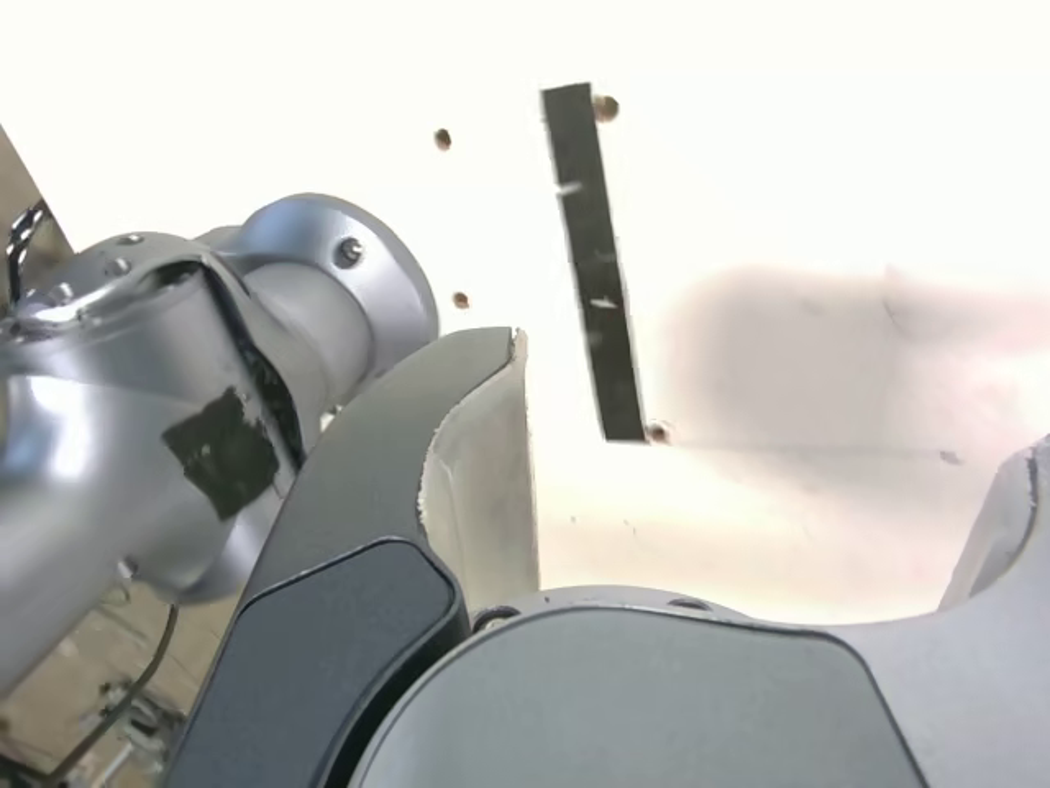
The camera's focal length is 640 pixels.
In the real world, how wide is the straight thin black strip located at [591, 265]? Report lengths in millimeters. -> Something like 17 mm.
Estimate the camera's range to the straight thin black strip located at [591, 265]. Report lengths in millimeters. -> Its depth is about 251 mm.
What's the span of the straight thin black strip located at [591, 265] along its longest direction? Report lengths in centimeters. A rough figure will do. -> Roughly 15 cm.
